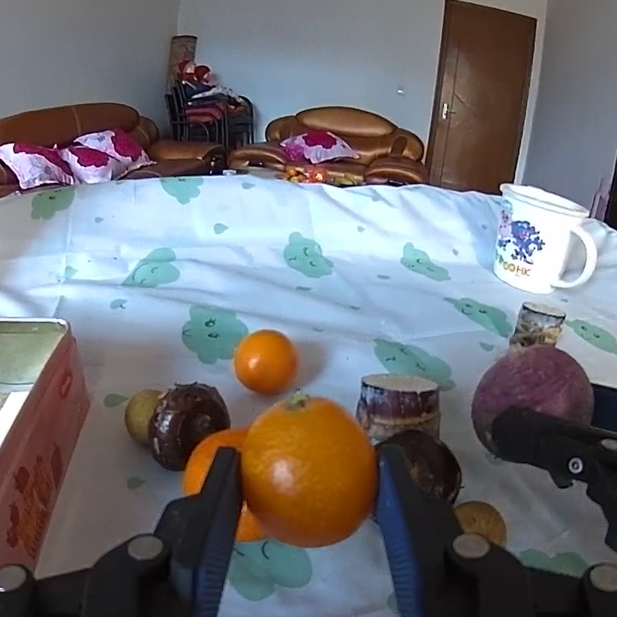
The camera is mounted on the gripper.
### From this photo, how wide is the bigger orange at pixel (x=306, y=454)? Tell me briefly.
Looks like 0.034 m.

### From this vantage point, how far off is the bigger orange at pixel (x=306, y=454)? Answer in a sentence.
It's 0.104 m away.

